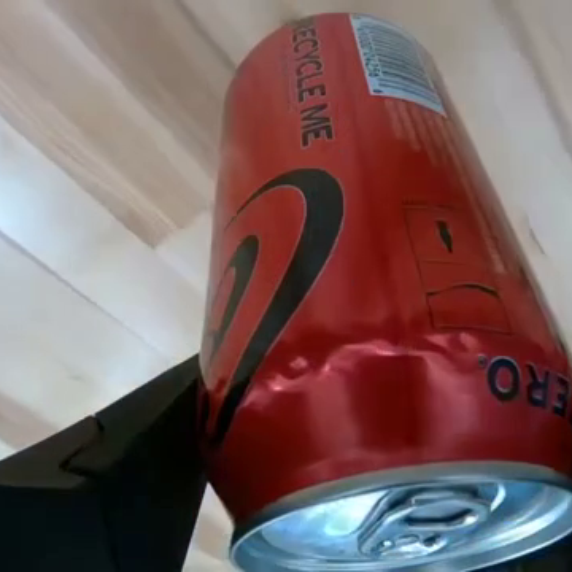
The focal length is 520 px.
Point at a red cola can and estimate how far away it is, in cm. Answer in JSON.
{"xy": [394, 391], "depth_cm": 6.9}
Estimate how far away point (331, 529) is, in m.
0.076
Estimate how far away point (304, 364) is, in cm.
7.3
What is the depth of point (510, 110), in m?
0.172
